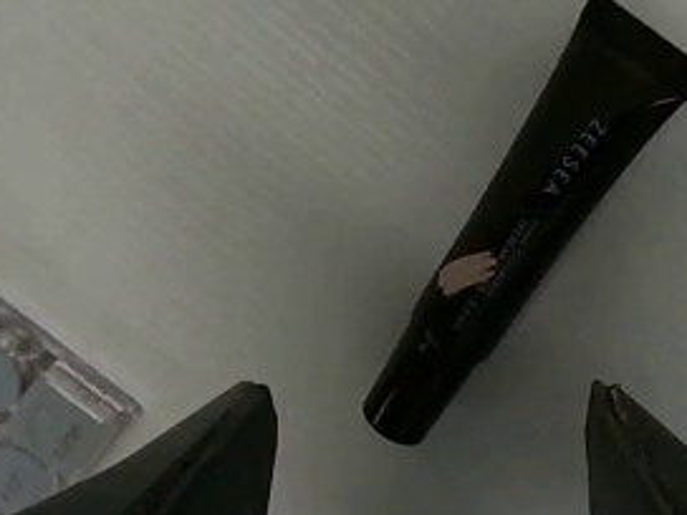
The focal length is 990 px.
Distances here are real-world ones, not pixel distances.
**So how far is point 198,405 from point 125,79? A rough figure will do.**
Somewhere around 75 mm.

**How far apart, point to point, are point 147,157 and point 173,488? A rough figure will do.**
That's roughly 123 mm.

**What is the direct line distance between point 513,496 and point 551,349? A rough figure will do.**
Best guess: 38 mm.

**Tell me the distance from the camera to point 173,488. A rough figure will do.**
Roughly 104 mm from the viewpoint.

